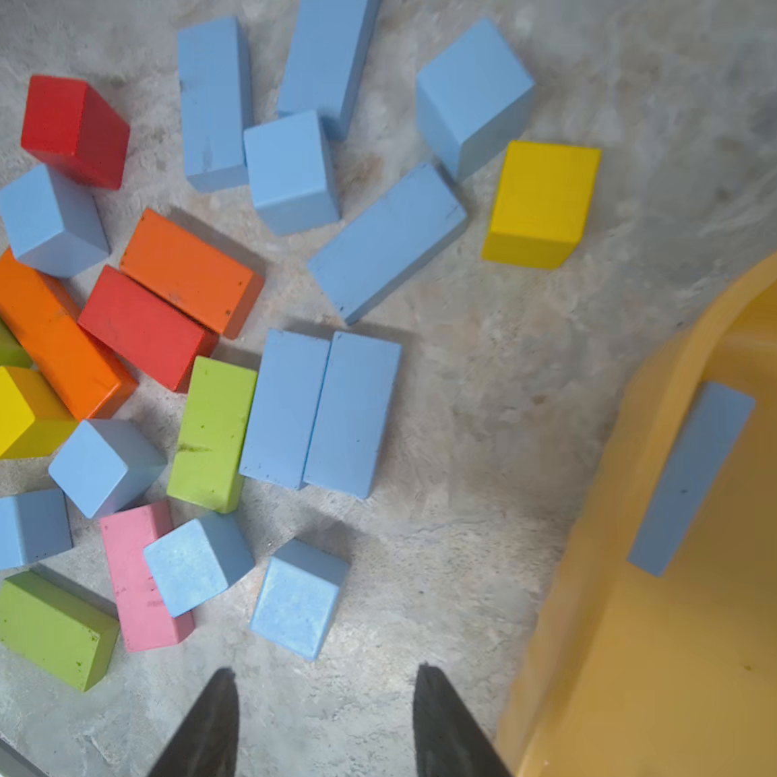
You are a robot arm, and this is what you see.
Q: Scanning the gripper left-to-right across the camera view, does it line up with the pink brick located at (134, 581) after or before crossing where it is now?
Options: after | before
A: before
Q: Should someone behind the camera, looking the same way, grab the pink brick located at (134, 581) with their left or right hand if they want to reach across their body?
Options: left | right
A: right
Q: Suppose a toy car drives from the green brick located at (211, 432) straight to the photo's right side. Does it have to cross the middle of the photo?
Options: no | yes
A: yes
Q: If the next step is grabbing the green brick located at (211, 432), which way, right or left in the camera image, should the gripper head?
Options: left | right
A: left
